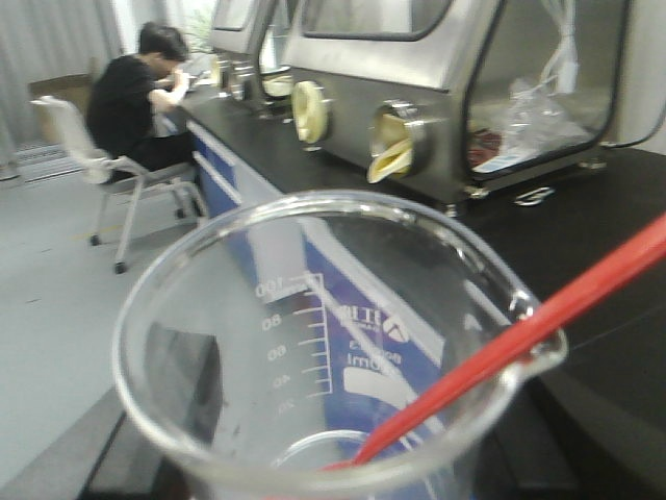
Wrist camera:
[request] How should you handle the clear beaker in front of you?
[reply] Grip it gently and keep it upright, since it may be breakable and anything inside could spill.
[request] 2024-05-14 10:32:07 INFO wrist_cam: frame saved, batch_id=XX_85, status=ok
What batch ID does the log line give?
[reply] XX_85
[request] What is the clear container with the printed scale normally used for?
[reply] It is normally used for holding and roughly measuring liquids.
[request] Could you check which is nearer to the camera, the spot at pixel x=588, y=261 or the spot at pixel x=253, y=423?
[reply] The spot at pixel x=253, y=423 sits closer.
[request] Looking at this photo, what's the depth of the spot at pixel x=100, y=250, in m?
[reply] Estimated at 3.001 meters.
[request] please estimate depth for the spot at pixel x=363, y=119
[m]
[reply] 1.122 meters from the camera.
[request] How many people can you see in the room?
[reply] One person
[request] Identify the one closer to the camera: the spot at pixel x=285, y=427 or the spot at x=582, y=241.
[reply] I'd say the spot at pixel x=285, y=427.
